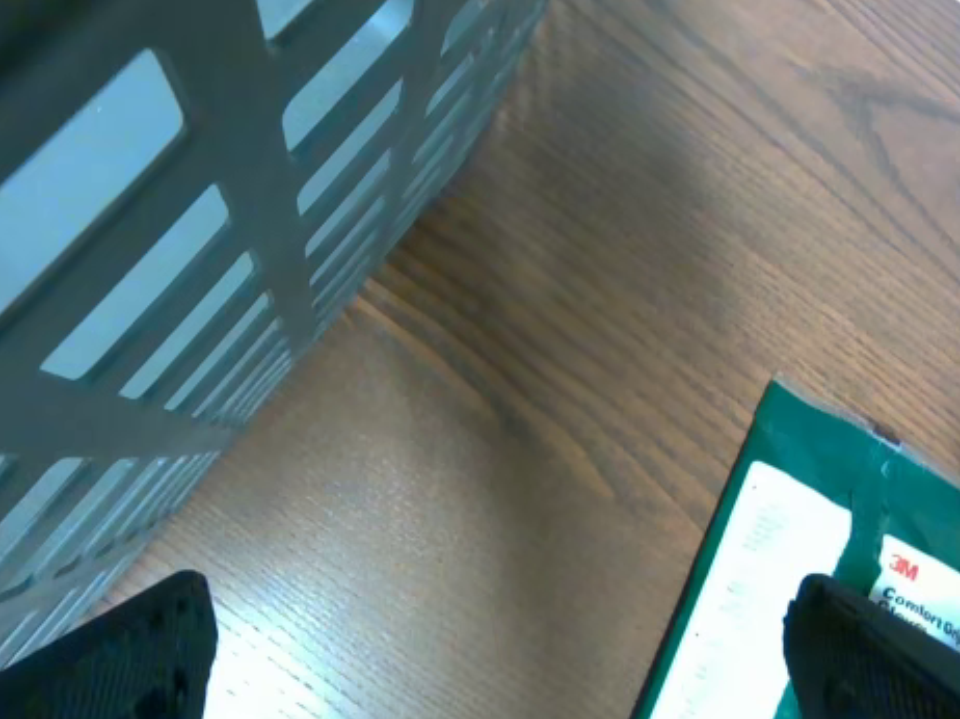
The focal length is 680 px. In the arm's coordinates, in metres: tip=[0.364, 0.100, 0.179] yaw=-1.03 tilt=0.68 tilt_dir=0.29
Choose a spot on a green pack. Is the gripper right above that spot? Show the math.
Green pack: at (838, 508)
Where the gripper would land: (401, 545)
Offset right in the image ≈ 0.193 m
Offset up in the image ≈ 0.016 m
Image right, in the arm's axes = (cos(yaw), sin(yaw)) = (cos(-1.03), sin(-1.03)) = (0.515, -0.857)
Image up, in the arm's axes = (-sin(yaw), cos(yaw)) = (0.857, 0.515)
Move = offset right × image right + offset up × image up = 0.193 × (0.515, -0.857) + 0.016 × (0.857, 0.515) = (0.113, -0.157) m
Target = tip + move = (0.364, 0.100) + (0.113, -0.157) = (0.477, -0.057) m
Distance to move = √(0.113² + (-0.157)²) = 0.193 m
Lined up (within 0.02 m)? 0.193 ≥ 0.02, so no
